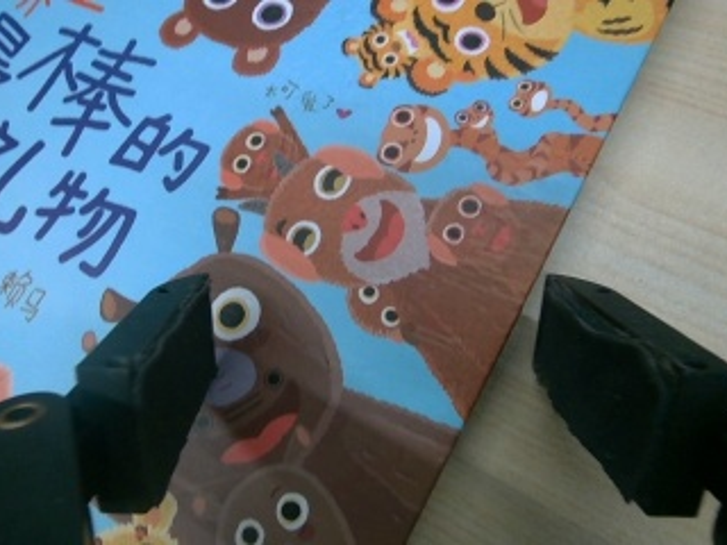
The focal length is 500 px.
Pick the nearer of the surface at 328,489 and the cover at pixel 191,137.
The surface at 328,489.

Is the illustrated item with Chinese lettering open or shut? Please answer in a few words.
It is shut.

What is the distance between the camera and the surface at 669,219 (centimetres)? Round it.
12 cm.

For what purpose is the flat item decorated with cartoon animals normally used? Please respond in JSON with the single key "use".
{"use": "reading"}

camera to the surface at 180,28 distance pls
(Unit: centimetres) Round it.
14 cm.

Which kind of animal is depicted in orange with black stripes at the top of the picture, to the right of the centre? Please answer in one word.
Tiger

